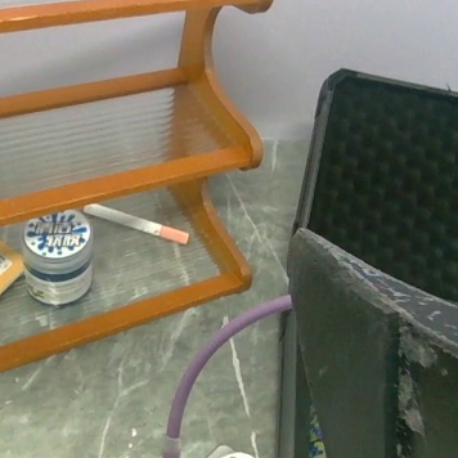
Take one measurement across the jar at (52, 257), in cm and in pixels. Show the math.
Actual span ≈ 5.9 cm
Edges: (23, 257), (91, 257)
Apparent span = 91 − 23 = 68 px
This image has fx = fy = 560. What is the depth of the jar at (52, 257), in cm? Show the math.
Depth = focal length × actual span ÷ apparent span = 560 × 5.9 ÷ 68 = 48.6 cm
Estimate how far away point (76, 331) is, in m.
0.497
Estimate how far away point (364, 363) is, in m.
0.093
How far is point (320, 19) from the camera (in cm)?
65.5
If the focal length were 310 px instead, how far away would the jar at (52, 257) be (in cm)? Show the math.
Depth = focal length × actual span ÷ apparent span = 310 × 5.9 ÷ 68 = 26.9 cm
